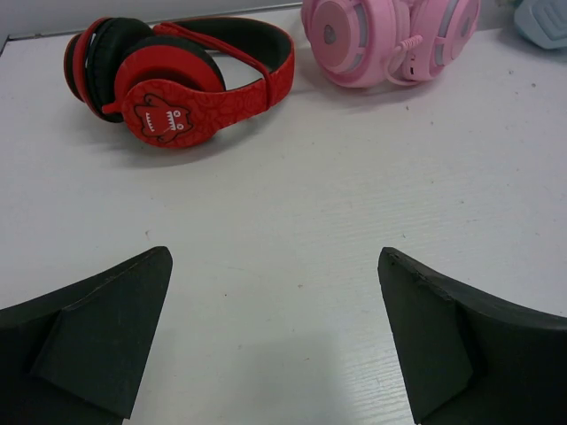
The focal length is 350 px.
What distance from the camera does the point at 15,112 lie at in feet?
1.145

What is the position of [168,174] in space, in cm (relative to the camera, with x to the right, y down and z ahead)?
(-10.0, -3.6, 29.6)

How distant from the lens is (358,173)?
0.290 metres

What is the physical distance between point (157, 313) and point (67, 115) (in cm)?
30.1

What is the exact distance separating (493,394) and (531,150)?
0.303 meters

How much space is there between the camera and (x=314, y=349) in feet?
0.700

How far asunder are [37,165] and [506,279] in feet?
1.283

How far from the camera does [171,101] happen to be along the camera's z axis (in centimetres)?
25.2

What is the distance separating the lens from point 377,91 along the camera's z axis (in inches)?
13.79

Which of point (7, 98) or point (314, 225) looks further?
point (7, 98)

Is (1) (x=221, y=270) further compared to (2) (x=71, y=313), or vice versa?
(1) (x=221, y=270)

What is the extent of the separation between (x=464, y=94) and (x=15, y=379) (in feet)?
1.292

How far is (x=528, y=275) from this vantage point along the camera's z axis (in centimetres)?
23.5

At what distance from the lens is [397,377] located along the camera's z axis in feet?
0.666

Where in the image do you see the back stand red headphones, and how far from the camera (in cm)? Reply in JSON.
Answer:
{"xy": [177, 88], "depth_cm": 24.8}

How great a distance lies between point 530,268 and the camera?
9.37 inches

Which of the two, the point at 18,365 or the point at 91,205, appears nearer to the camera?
the point at 18,365

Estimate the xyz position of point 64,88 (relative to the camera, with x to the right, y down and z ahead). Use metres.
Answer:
(-0.239, -0.138, 0.368)
